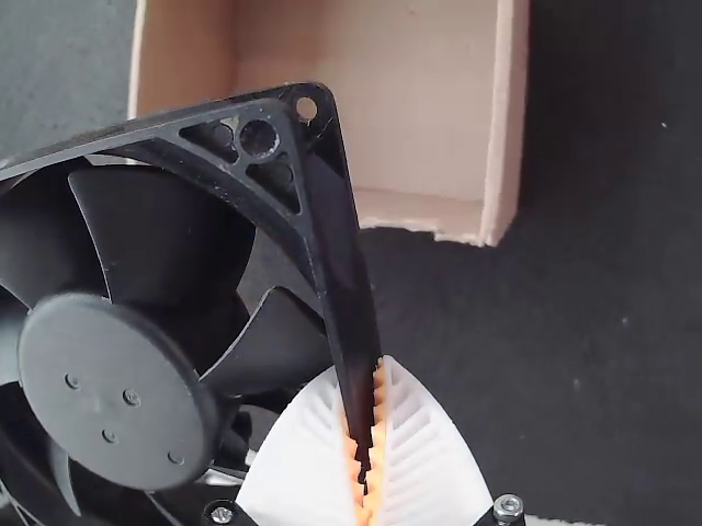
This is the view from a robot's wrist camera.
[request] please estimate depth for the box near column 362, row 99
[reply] It's about 0.314 m away.
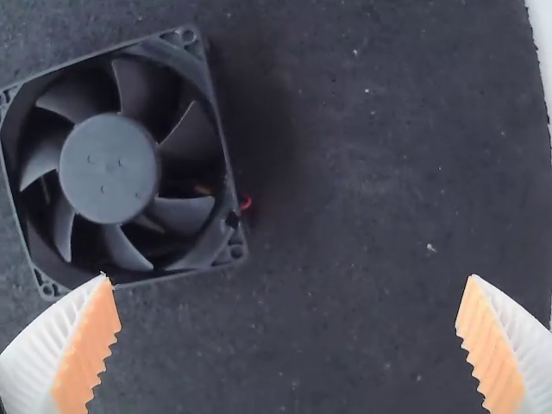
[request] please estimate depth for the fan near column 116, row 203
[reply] It's about 0.171 m away.
